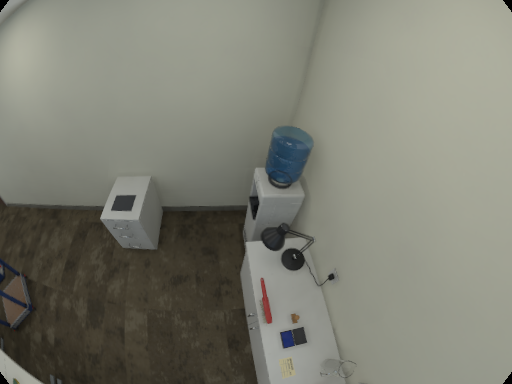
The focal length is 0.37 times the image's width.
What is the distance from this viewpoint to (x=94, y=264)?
1.466m

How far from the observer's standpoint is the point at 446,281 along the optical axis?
0.331m

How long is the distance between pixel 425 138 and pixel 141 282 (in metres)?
2.323

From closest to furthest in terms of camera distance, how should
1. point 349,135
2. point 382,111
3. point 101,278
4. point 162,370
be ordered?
point 382,111, point 349,135, point 162,370, point 101,278

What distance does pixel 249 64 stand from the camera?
1157mm

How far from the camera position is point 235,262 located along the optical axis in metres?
1.881

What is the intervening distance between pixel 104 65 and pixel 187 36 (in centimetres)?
69.2

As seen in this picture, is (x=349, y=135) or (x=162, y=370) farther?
(x=162, y=370)

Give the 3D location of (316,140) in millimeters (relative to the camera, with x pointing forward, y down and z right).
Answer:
(1208, -351, 412)

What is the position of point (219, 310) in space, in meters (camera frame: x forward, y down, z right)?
(1.503, 1.109, -0.342)

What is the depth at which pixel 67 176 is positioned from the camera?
1.452 metres

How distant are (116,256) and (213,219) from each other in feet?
4.152

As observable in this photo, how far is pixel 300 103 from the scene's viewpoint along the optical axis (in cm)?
140.1

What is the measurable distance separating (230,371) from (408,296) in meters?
1.543

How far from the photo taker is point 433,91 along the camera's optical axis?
0.366 m

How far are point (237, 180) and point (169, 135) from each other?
2.800 ft

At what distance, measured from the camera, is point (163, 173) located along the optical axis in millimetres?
1760

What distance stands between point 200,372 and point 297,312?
43.57 inches

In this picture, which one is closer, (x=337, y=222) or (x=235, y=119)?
(x=337, y=222)

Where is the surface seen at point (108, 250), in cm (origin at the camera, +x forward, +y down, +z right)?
(163.3, 67.4, -169.9)

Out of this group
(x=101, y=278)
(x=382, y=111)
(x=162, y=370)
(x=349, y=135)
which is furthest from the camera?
(x=101, y=278)

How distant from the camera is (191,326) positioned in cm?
134.2

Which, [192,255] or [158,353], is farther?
[192,255]
